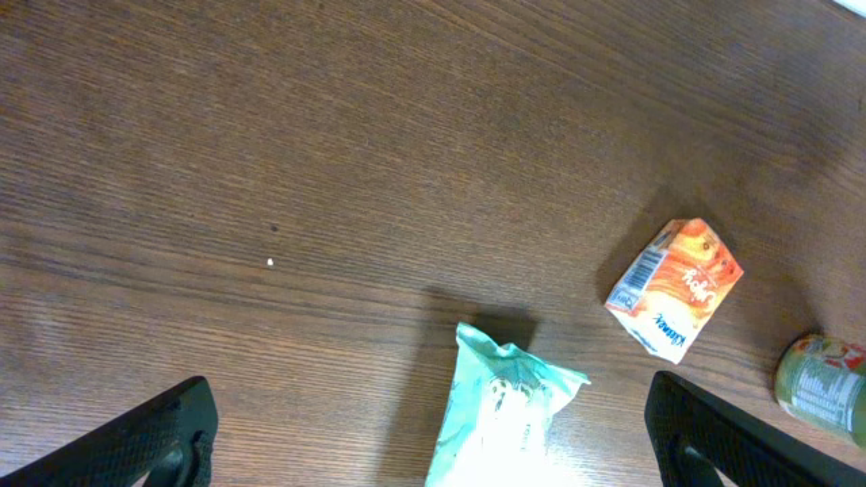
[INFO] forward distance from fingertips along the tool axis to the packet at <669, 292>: 14.8 cm
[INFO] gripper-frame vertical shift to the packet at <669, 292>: 6.6 cm down
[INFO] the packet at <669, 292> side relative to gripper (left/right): right
